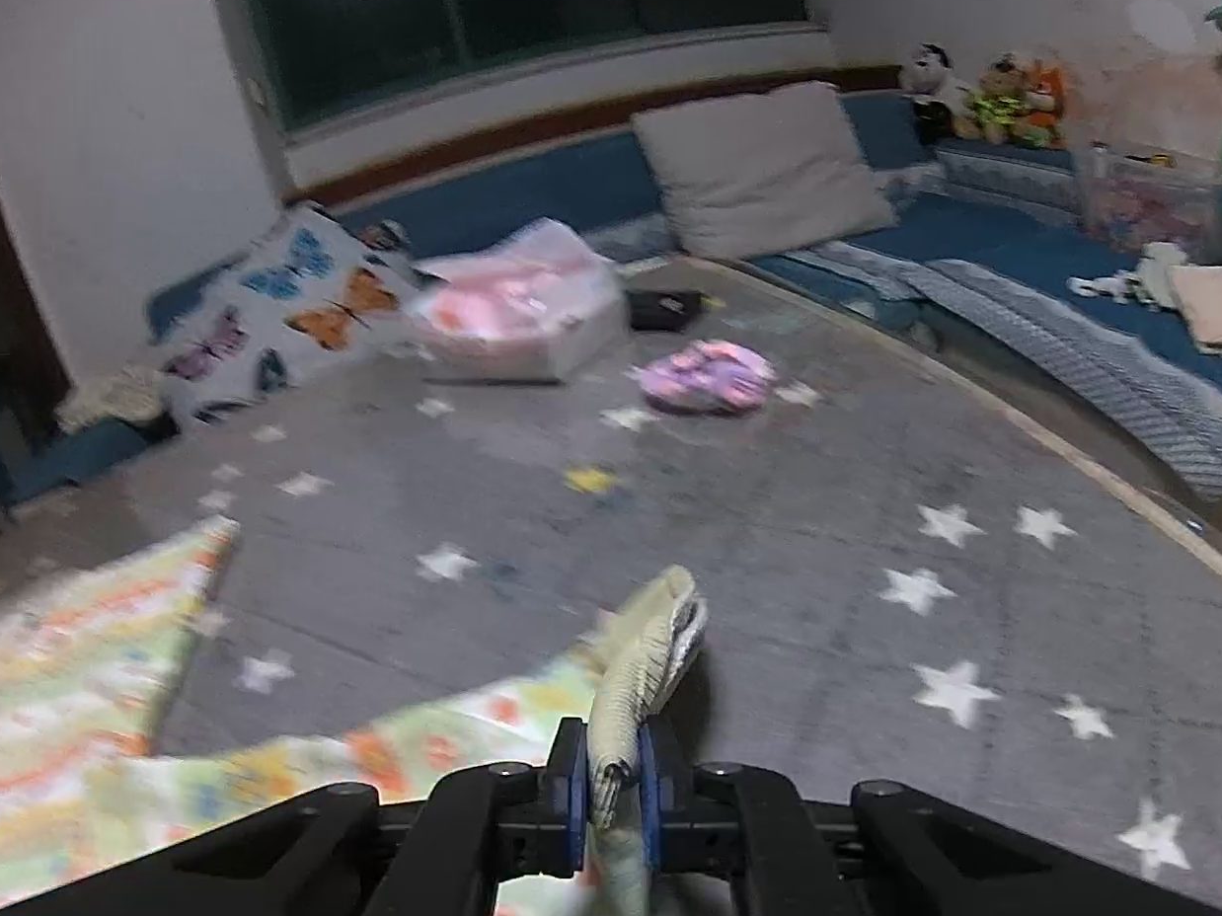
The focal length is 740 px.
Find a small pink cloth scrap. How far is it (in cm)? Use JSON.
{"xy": [711, 375], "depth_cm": 35.2}
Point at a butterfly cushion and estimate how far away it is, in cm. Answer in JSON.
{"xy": [311, 300], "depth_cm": 143.4}
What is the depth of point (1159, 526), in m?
0.218
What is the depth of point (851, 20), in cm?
207.0
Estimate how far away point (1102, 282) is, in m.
1.114
